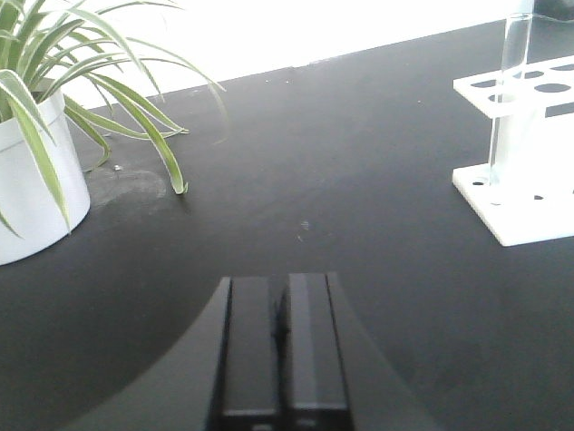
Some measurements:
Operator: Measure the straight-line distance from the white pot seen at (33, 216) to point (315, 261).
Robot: The straight-line distance between the white pot seen at (33, 216) and point (315, 261) is 0.260 m.
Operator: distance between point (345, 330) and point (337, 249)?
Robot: Going straight from point (345, 330) to point (337, 249) covers 0.268 m.
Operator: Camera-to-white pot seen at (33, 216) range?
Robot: Looking through the camera, the white pot seen at (33, 216) is about 0.405 m away.
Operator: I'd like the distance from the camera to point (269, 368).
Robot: Point (269, 368) sits 0.088 m from the camera.
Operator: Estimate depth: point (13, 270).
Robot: From the lens, point (13, 270) is about 0.409 m away.
